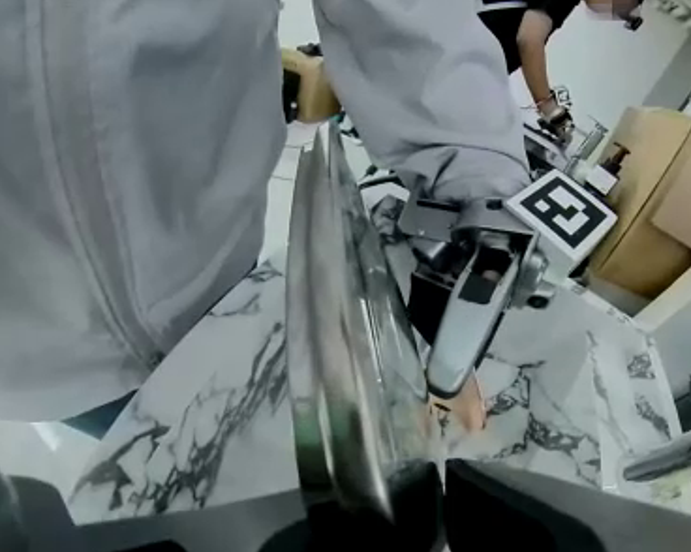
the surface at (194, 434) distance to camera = 152 millimetres
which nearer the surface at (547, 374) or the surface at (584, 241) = the surface at (584, 241)
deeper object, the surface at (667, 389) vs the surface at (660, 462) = the surface at (667, 389)
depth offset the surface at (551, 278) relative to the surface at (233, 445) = -30 millimetres
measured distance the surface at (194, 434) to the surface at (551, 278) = 271 millimetres
